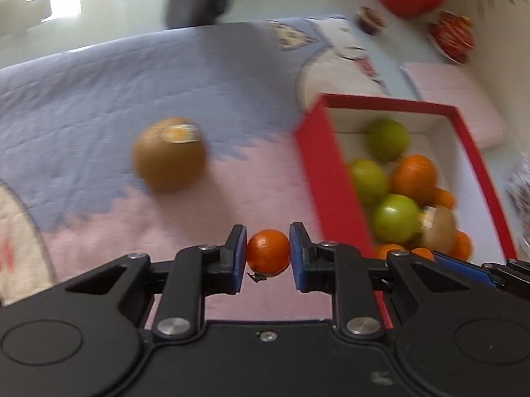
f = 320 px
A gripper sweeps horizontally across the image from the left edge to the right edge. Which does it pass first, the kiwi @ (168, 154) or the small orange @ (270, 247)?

the kiwi

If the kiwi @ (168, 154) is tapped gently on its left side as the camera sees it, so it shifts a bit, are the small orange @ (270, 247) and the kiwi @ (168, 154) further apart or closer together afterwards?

closer together

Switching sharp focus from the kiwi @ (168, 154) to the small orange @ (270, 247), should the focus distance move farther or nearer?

nearer

